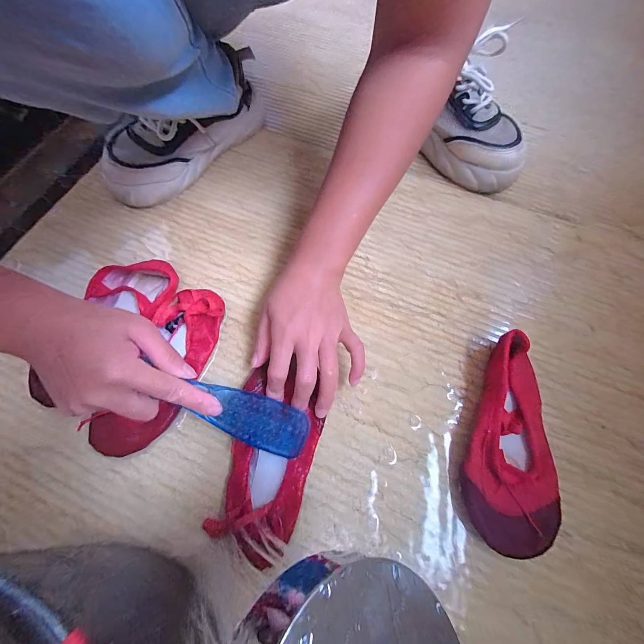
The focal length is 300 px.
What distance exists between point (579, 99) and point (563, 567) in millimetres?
673

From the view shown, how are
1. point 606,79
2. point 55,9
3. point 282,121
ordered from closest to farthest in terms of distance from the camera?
1. point 55,9
2. point 282,121
3. point 606,79

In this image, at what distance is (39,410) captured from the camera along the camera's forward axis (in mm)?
299

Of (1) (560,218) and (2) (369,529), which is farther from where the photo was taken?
(1) (560,218)

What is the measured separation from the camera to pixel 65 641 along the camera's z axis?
0.096 m

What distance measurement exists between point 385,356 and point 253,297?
16.1 centimetres

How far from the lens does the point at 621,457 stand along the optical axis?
0.914 feet

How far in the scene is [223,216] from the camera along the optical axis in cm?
39.2

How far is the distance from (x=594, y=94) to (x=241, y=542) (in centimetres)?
80.6

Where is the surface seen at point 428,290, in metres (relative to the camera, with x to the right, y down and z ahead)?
(0.123, -0.037, 0.351)

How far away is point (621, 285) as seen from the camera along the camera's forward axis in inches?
13.52

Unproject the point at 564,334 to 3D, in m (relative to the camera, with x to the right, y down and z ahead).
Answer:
(0.260, 0.014, 0.326)

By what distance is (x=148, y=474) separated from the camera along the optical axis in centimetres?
27.6

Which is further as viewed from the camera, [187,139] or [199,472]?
[187,139]

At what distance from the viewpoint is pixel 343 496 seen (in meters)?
0.269

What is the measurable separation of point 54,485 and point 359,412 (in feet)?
0.932

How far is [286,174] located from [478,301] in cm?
30.3

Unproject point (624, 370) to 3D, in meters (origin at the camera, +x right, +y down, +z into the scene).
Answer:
(0.307, 0.049, 0.308)

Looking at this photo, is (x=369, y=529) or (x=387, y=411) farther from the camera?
(x=387, y=411)

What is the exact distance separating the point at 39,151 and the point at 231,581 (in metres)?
0.595

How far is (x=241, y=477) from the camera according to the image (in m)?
0.264

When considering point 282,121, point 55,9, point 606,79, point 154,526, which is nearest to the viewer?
point 55,9

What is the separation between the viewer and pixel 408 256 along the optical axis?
1.207 ft
